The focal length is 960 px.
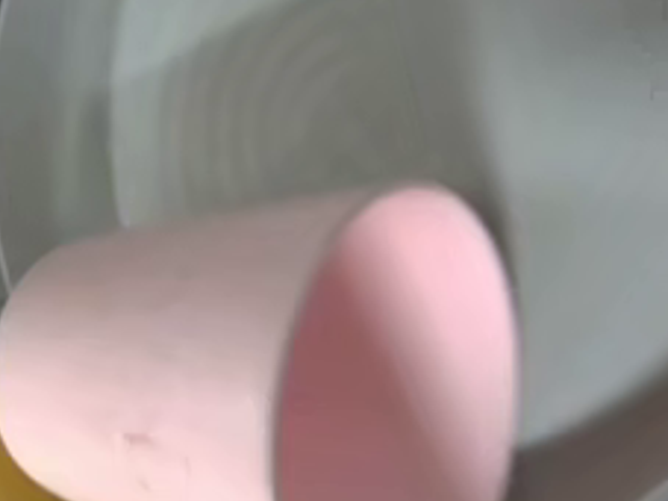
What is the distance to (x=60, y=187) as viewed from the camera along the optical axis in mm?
240

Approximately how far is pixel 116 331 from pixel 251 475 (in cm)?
4.0

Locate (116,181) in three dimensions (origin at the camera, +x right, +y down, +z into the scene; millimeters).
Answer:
(-56, -18, 242)

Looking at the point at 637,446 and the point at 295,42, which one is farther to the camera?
the point at 295,42

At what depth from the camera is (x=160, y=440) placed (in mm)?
148

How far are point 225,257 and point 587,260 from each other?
0.251ft

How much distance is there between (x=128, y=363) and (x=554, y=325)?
87mm

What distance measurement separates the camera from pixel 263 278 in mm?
144

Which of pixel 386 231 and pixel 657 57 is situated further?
pixel 657 57

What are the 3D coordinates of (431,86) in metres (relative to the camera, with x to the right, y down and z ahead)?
(0.019, -0.034, 0.207)

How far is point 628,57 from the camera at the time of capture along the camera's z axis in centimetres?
18.9

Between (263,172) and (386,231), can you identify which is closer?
(386,231)

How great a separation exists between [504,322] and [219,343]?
0.237ft

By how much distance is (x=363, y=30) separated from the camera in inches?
8.40

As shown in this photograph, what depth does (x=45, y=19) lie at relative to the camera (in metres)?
0.234

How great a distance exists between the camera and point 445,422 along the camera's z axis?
0.623 feet

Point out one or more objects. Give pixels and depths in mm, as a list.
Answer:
- pink cup [260, 422]: 134 mm

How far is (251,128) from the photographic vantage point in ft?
0.741
